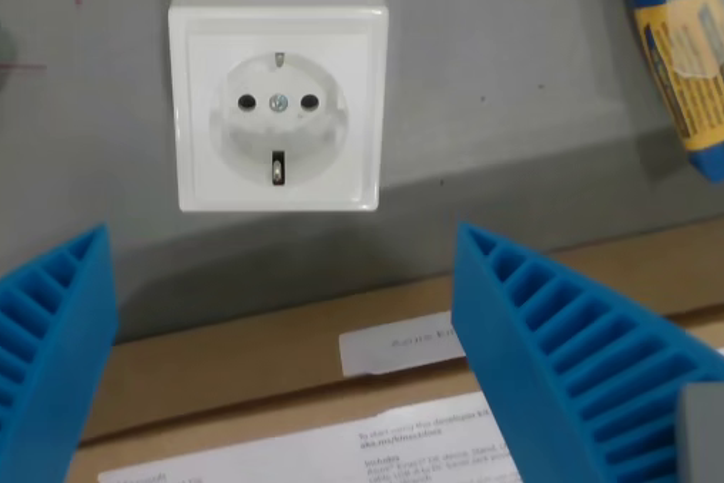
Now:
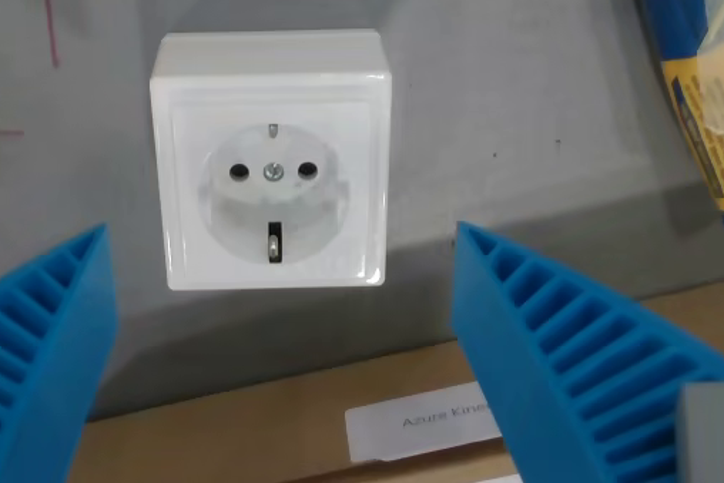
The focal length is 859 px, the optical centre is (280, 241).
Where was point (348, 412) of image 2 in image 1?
[342, 335]
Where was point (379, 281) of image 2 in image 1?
[373, 207]
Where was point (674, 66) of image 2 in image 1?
[646, 13]
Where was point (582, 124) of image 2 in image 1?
[563, 71]
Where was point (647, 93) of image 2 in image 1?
[623, 43]
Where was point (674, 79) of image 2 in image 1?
[646, 26]
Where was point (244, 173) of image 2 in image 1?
[251, 103]
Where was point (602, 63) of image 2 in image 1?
[582, 13]
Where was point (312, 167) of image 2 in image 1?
[314, 100]
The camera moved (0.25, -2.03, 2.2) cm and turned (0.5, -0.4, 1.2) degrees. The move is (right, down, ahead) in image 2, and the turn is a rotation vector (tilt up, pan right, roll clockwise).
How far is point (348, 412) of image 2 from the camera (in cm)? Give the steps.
Match in image 1: (342, 335)
Lens distortion: small
Without the rotation = (342, 335) rotated by (-0.5, 0.4, -1.2) degrees = (350, 341)
Parallax in y = 341 − 412 = -71 px
Pixels from centre = 341 − 241 = 100 px
Depth = (focal length × move down − pixels from centre × move ahead) / parallax = (859 × (-2.03) − 100 × 2.2) / (-71) = (-1743.77 − 220) / (-71) = -1963.77 / (-71) = 27.7 cm
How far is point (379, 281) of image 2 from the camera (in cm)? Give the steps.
Match in image 1: (373, 207)
Lens distortion: small
Without the rotation = (373, 207) rotated by (-0.5, 0.4, -1.2) degrees = (378, 212)
Parallax in y = 212 − 281 = -69 px
Pixels from centre = 212 − 241 = -29 px
Depth = (focal length × move down − pixels from centre × move ahead) / parallax = (859 × (-2.03) − (-29) × 2.2) / (-69) = (-1743.77 − (-63.8)) / (-69) = -1679.97 / (-69) = 24.3 cm
